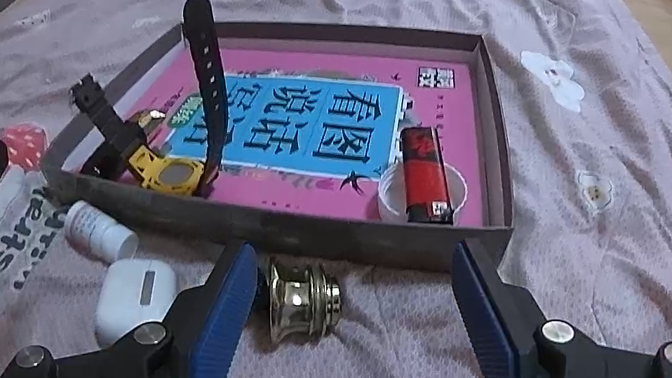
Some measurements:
From the camera, how far is the yellow watch at 168,172? (in mm) Roughly is fine. Don't use digits.
Two hundred fifty-three millimetres

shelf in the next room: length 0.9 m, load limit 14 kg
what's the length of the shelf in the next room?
0.9 m

Estimate depth: the white pill bottle at 98,228. (in mm) Roughly is fine. Don't use digits.
Two hundred twenty-three millimetres

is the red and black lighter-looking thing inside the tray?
Yes, it's inside the tray, resting on a round white lid or dish.

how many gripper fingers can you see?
Two

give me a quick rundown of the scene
A shallow dark-rimmed box sits on a patterned cloth, with a pink and blue printed sheet or book in it showing large Chinese characters. A black and yellow watch and a red and black lighter-like item on a round white dish are in the box. In front of it are a small white bottle, a white earbud case and a shiny brass-coloured metal piece, with the two gripper fingers at the bottom.

